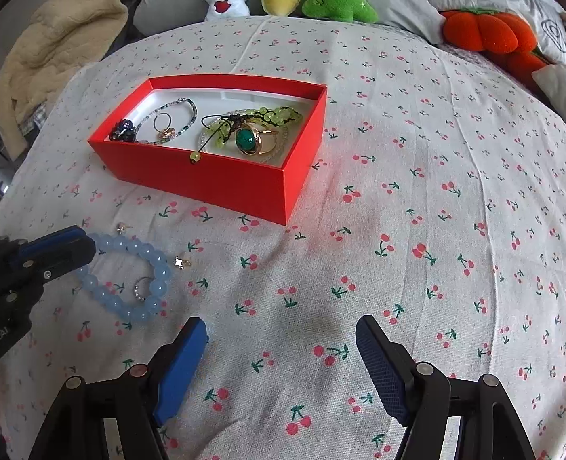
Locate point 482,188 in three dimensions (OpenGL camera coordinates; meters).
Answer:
(0.177, 0.042, -0.168)

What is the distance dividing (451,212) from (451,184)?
0.097ft

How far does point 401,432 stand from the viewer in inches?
3.48

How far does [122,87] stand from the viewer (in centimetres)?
31.1

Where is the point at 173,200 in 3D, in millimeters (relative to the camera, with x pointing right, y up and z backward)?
(-85, 25, -180)

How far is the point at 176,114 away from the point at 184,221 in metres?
0.097

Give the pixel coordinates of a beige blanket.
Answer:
(58, 39)

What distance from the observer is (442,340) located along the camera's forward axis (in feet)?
0.373

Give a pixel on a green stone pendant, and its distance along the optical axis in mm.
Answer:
[248,139], 145 mm

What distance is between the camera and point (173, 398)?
64mm

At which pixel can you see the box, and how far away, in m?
(206, 180), 0.150 m

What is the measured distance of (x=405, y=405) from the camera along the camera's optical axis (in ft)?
0.182

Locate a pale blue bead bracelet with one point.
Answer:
(134, 277)

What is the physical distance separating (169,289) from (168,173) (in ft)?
0.258

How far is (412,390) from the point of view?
6.0cm

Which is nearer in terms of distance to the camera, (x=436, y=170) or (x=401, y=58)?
(x=436, y=170)

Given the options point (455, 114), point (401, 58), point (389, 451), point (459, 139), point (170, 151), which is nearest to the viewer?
point (389, 451)

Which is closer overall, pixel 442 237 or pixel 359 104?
pixel 442 237

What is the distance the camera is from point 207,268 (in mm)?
149

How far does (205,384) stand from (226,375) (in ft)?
0.044

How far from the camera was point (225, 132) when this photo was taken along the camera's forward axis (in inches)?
6.18
